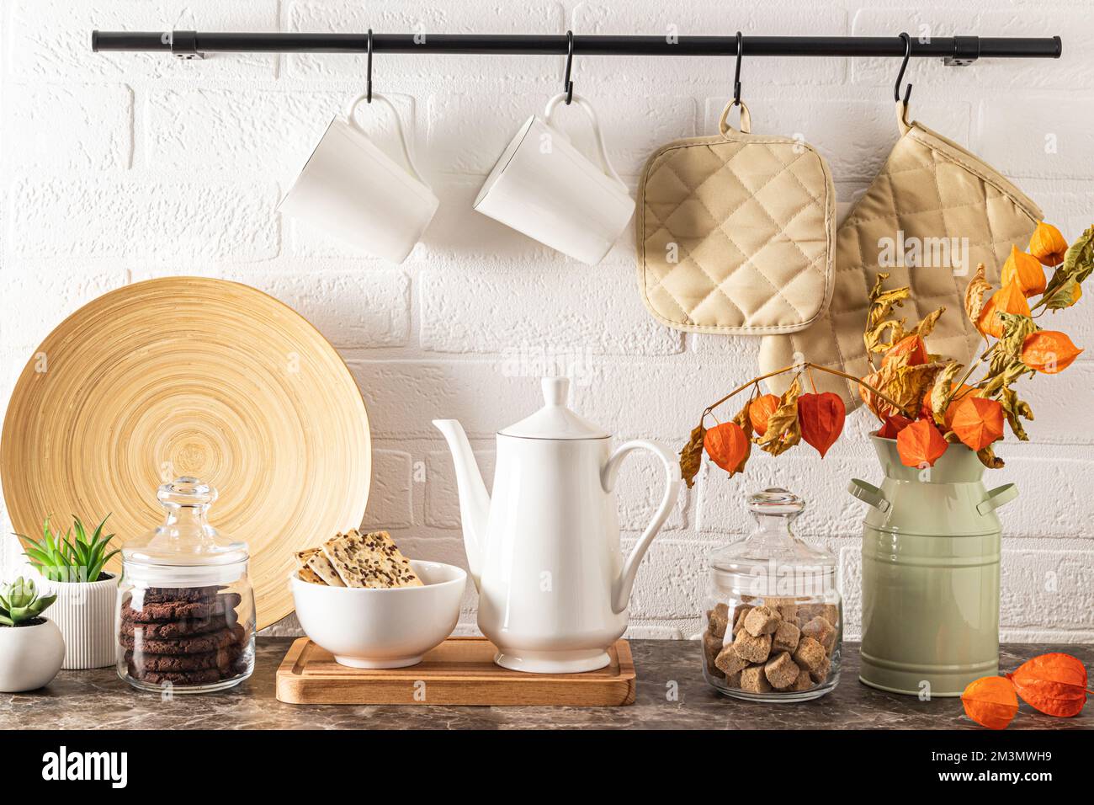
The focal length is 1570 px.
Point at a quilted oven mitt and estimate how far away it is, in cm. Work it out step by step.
Location: (923, 215)
Endpoints: (781, 392), (985, 164)
Size in the image = √((985 − 781)² + (392 − 164)²) = 306 px
True size ≈ 26.7 cm
Depth = focal length × true size ÷ size in the image = 1570 × 26.7 ÷ 306 = 137.0 cm
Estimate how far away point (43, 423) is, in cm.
137.0
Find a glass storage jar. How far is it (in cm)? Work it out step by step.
Location: (185, 600)
Endpoints: (185, 477), (185, 692)
Size in the image = 692 − 477 = 215 px
True size ≈ 16.7 cm
Depth = focal length × true size ÷ size in the image = 1570 × 16.7 ÷ 215 = 121.9 cm
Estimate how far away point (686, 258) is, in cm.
138.1
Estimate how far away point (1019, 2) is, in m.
1.403
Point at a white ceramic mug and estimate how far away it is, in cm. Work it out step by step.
Location: (558, 189)
Endpoints: (510, 144), (613, 242)
Size in the image = √((613 − 510)² + (242 − 144)²) = 142 px
True size ≈ 11.9 cm
Depth = focal length × true size ÷ size in the image = 1570 × 11.9 ÷ 142 = 131.6 cm
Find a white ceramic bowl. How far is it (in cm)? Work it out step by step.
Location: (382, 616)
Endpoints: (301, 626), (459, 605)
Size in the image = √((459 − 301)² + (626 − 605)²) = 159 px
True size ≈ 12.2 cm
Depth = focal length × true size ÷ size in the image = 1570 × 12.2 ÷ 159 = 120.5 cm
